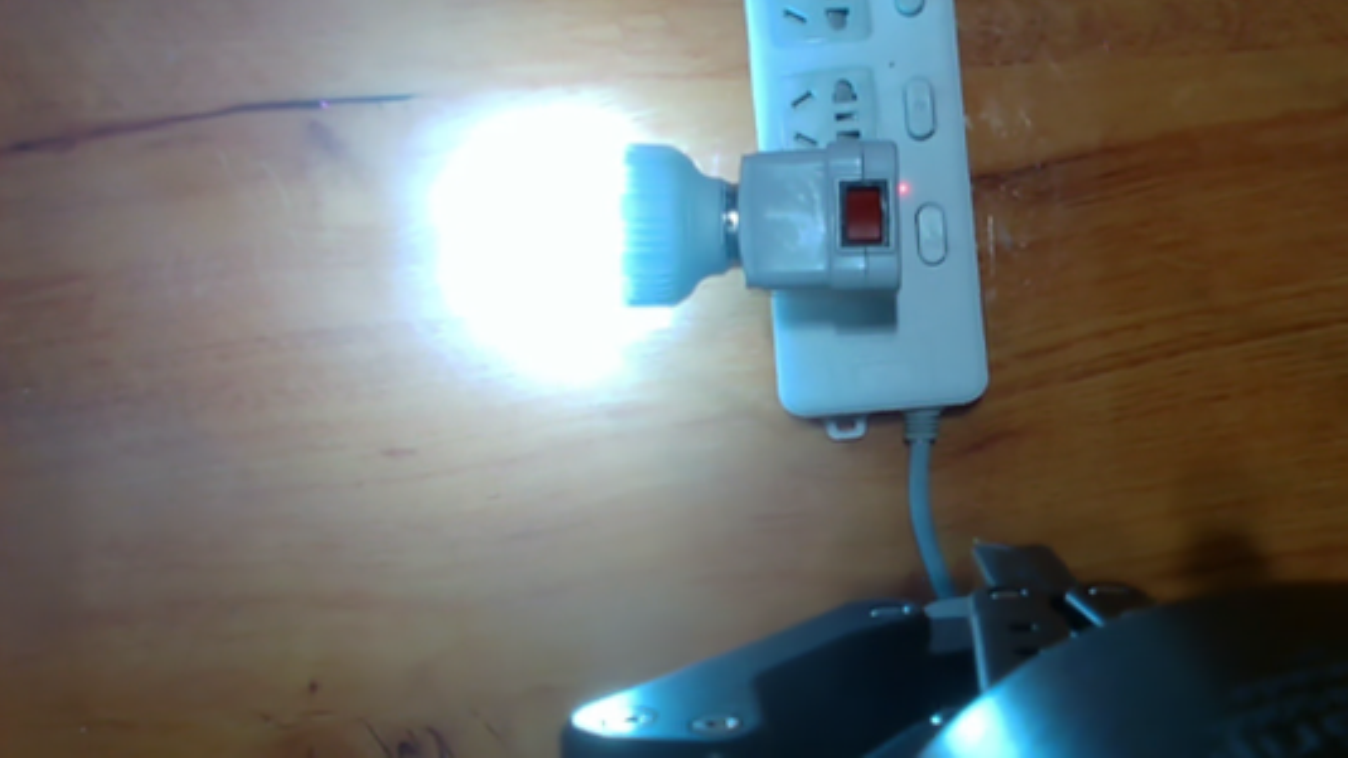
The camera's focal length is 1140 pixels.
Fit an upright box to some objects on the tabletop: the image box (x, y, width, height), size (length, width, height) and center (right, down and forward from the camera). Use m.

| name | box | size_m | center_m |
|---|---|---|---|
| gray cable | [905, 410, 52, 189] | [0.064, 0.012, 0.020] | [0.088, 0.044, 0.389] |

